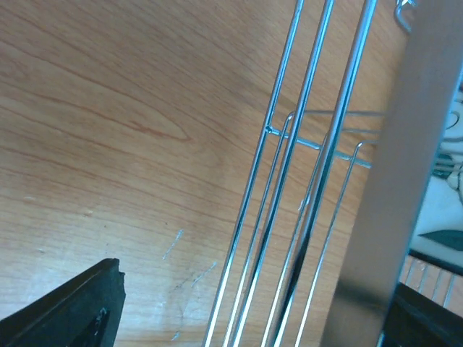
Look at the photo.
Please state the horizontal and vertical adjustment that aligns the gripper's axis with the rack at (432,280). Answer in centimeters. A rough figure will do. Leave out the unit. Count left and down as positive.
Answer: -23, 17
Tell me the distance between the camera and the rack. Answer in centimeters. A rough figure will do. Leave out the unit.
Answer: 32
